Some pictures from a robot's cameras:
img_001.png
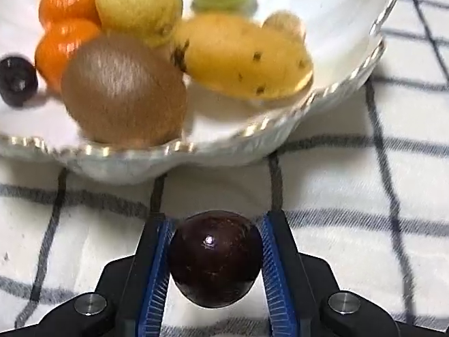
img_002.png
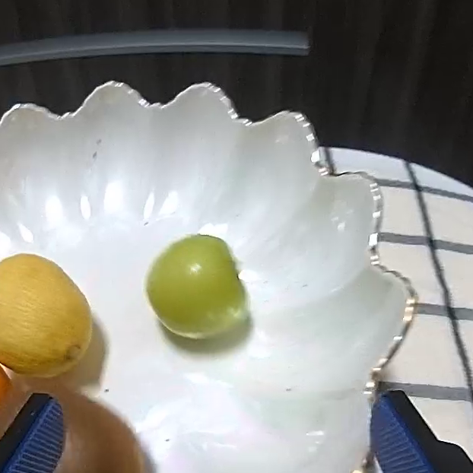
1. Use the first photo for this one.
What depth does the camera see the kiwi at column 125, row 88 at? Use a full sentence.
The distance from the camera to the kiwi at column 125, row 88 is 19.0 centimeters.
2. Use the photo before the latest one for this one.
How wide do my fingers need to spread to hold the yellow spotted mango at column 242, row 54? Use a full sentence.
The real-world width of the yellow spotted mango at column 242, row 54 is close to 4.1 centimeters.
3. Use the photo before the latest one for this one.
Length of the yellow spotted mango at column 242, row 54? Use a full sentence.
The length of the yellow spotted mango at column 242, row 54 is about 7.5 centimeters.
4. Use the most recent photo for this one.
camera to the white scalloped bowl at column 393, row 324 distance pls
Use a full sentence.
Measured from the camera, the white scalloped bowl at column 393, row 324 is 16.9 centimeters away.
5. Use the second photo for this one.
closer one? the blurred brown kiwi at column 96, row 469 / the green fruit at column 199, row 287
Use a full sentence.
Of the blurred brown kiwi at column 96, row 469 and the green fruit at column 199, row 287, the lower depth value goes to the blurred brown kiwi.
